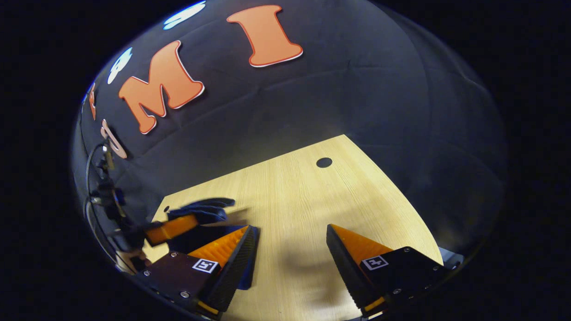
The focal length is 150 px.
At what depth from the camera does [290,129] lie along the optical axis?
1.752ft

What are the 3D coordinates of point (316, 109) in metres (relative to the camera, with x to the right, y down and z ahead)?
(0.111, -0.204, 0.492)

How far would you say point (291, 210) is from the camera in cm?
37.7

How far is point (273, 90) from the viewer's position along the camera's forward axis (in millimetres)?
425

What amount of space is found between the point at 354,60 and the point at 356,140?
387 mm

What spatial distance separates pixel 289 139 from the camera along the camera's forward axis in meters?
0.564

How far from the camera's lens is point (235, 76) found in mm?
371

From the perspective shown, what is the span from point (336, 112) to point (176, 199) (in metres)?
0.934

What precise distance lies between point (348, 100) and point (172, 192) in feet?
3.470

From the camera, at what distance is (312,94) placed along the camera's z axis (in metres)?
0.449

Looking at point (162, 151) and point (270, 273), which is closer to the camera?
point (270, 273)

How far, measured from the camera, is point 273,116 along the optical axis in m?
0.491

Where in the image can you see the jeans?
[206,209]

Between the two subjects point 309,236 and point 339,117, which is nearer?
point 309,236

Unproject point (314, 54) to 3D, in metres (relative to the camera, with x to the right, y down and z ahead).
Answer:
(0.090, -0.383, 0.349)

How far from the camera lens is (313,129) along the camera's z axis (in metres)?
0.549

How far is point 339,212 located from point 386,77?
22.62 inches

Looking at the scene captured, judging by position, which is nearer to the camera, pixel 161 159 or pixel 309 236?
pixel 309 236
